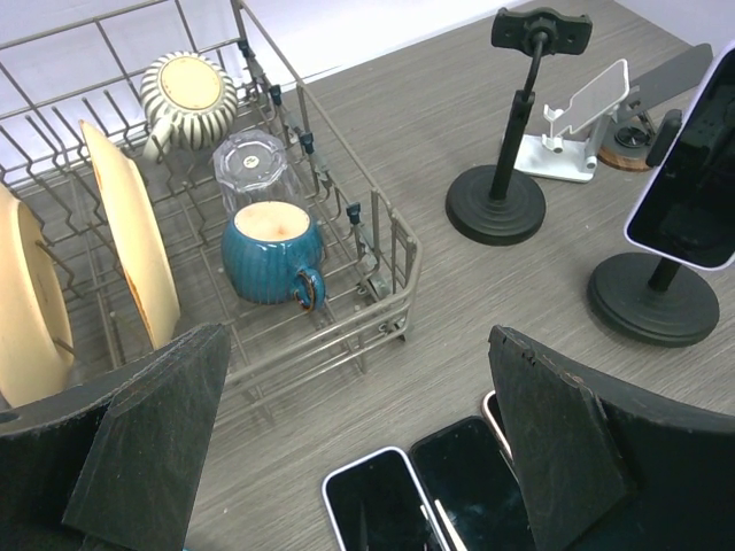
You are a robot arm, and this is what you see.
* **lateral correction for the black clamp stand located at (496, 203):** right: 14.8 cm
* **L/R offset to the phone located at (682, 217):** right: 23.2 cm
* **the phone located at (682, 217) camera distance:** 32.2 cm
